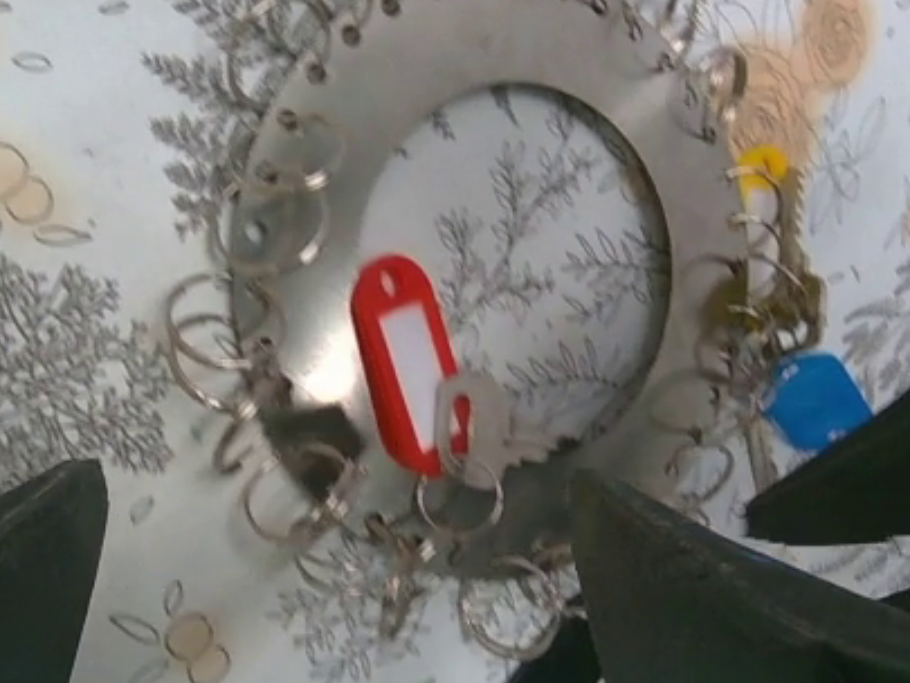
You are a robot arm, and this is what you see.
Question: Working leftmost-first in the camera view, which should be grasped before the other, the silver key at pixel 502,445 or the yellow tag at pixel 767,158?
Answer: the silver key

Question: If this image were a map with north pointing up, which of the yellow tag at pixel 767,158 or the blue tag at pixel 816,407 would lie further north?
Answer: the yellow tag

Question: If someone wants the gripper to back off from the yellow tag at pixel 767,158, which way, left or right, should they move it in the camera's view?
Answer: left

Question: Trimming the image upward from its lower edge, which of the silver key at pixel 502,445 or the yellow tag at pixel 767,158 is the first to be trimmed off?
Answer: the silver key

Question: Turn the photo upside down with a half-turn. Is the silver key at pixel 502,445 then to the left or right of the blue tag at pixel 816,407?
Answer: right

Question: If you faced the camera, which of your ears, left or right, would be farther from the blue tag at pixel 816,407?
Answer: right

